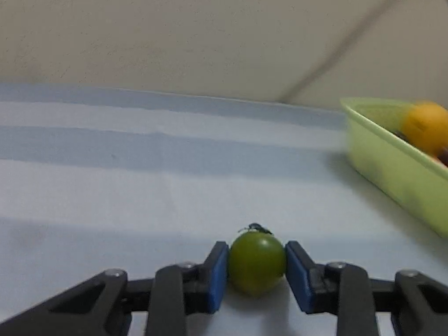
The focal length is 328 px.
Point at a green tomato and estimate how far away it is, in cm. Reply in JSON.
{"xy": [256, 268], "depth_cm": 13.7}
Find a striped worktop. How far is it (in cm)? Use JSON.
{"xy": [77, 180], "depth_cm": 20.2}
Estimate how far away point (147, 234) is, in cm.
17.9
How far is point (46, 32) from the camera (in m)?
0.298
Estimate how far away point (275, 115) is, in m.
0.387
